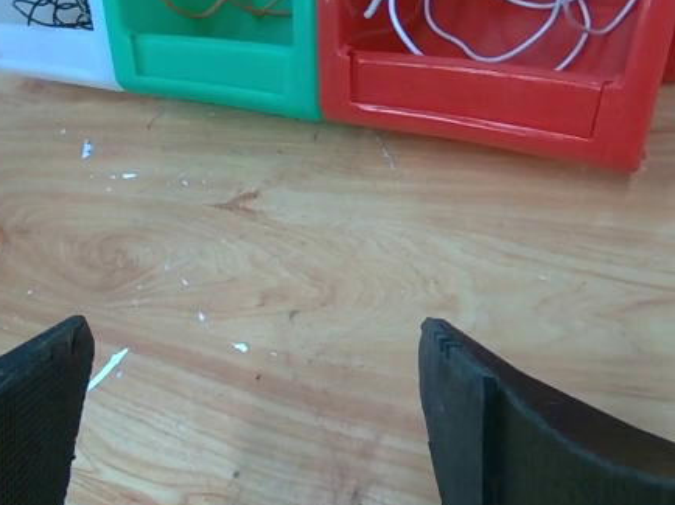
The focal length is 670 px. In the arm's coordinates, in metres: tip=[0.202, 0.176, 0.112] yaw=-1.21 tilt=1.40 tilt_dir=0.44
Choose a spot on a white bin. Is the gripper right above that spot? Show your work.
White bin: at (58, 53)
Going straight down, the gripper lands at: (392, 443)
Error right in the image ~ -0.155 m
Error up in the image ~ 0.215 m
Image right, in the arm's axes = (cos(yaw), sin(yaw)) = (cos(-1.21), sin(-1.21)) = (0.353, -0.936)
Image up, in the arm's axes = (-sin(yaw), cos(yaw)) = (0.936, 0.353)
Move = error right * image right + error up * image up = -0.155 * (0.353, -0.936) + 0.215 * (0.936, 0.353) = (0.147, 0.221) m
Goal = tip + move = (0.202, 0.176) + (0.147, 0.221) = (0.349, 0.397) m
Distance to move = sqrt(0.147**2 + 0.221**2) = 0.265 m
Lined up (within 0.02 m)? 0.265 >= 0.02, so no
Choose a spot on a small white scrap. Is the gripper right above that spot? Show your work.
Small white scrap: at (122, 355)
Going straight down, the gripper lands at: (392, 443)
Error right in the image ~ -0.122 m
Error up in the image ~ 0.051 m
Image right, in the arm's axes = (cos(yaw), sin(yaw)) = (cos(-1.21), sin(-1.21)) = (0.353, -0.936)
Image up, in the arm's axes = (-sin(yaw), cos(yaw)) = (0.936, 0.353)
Move = error right * image right + error up * image up = -0.122 * (0.353, -0.936) + 0.051 * (0.936, 0.353) = (0.005, 0.132) m
Goal = tip + move = (0.202, 0.176) + (0.005, 0.132) = (0.207, 0.308) m
Distance to move = sqrt(0.005**2 + 0.132**2) = 0.132 m
Lined up (within 0.02 m)? 0.132 >= 0.02, so no
